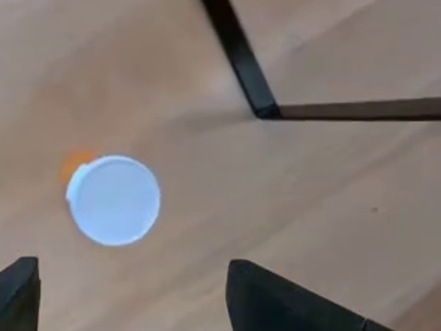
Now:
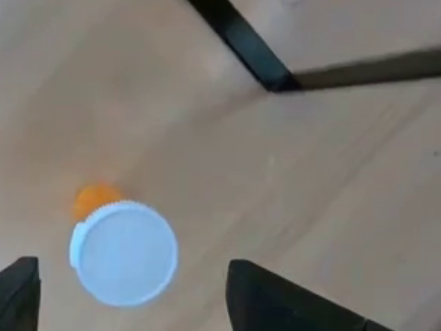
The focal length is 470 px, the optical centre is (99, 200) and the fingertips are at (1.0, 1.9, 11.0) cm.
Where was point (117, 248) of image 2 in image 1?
[110, 195]
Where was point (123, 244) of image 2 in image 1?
[116, 194]
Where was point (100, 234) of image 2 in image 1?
[97, 177]
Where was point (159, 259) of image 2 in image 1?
[143, 209]
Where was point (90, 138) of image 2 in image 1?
[95, 114]
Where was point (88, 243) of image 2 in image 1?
[86, 182]
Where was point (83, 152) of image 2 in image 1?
[85, 125]
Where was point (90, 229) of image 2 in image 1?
[90, 171]
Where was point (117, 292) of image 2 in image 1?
[104, 231]
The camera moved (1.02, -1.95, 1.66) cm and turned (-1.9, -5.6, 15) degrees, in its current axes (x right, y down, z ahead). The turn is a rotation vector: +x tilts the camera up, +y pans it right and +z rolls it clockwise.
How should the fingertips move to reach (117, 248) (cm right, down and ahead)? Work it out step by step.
Same point in image 1: (110, 195)
Lens distortion: small
Without the rotation = (110, 195) rotated by (1.9, 5.6, -15) degrees = (152, 171)
Disparity in y = 171 − 248 = -77 px
Pixels from centre = 171 − 200 = -29 px
Depth = (focal length × move down − pixels from centre × move ahead) / disparity = (470 × (-1.95) − (-29) × 1.66) / (-77) = (-916.5 − (-48.14)) / (-77) = -868.36 / (-77) = 11.3 cm
Right of the camera = (x − centre x) × depth / focal length = (117 − 99) × 11.3 / 470 = 0.4 cm
Down from the camera = (y − centre y) × depth / focal length = (248 − 200) × 11.3 / 470 = 1.2 cm
Offset = (right, down, depth) − fingertips = (0.4, 1.2, 11.3) − (1.0, 1.9, 11.0) = (-0.6, -0.7, 0.3) cm
Would closing now pinch that exact spot? maybe
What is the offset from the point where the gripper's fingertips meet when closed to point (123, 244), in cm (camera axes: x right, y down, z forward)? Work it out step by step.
Same point in image 1: (116, 194)
Lens distortion: small
Without the rotation = (116, 194) rotated by (1.9, 5.6, -15) degrees = (158, 168)
Disparity in y = 168 − 244 = -76 px
Pixels from centre = 168 − 200 = -32 px
Depth = (focal length × move down − pixels from centre × move ahead) / disparity = (470 × (-1.95) − (-32) × 1.66) / (-76) = (-916.5 − (-53.12)) / (-76) = -863.38 / (-76) = 11.4 cm
Right of the camera = (x − centre x) × depth / focal length = (123 − 99) × 11.4 / 470 = 0.6 cm
Down from the camera = (y − centre y) × depth / focal length = (244 − 200) × 11.4 / 470 = 1.1 cm
Offset = (right, down, depth) − fingertips = (0.6, 1.1, 11.4) − (1.0, 1.9, 11.0) = (-0.4, -0.8, 0.4) cm
Would closing now pinch that exact spot? maybe
